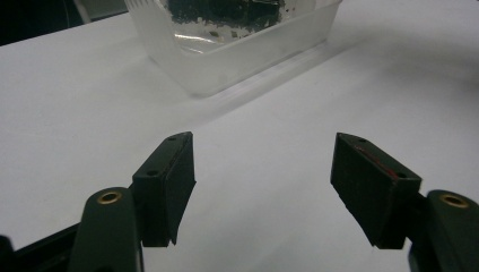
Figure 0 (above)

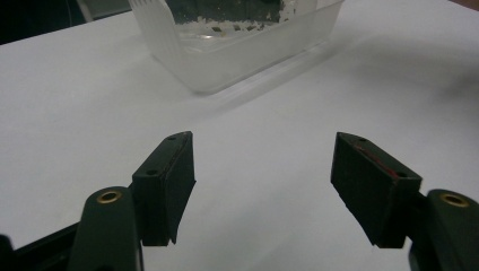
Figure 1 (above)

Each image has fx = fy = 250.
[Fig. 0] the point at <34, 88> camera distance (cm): 27.2
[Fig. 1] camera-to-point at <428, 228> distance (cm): 6.1
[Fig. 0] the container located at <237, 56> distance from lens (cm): 23.9
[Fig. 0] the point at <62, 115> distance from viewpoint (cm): 24.1
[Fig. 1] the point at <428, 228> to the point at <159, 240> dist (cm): 7.2
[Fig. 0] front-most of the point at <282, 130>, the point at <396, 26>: point at <282, 130>
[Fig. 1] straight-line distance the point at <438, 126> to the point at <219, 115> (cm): 20.2
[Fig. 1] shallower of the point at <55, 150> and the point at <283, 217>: point at <283, 217>
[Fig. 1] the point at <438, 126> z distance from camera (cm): 22.2
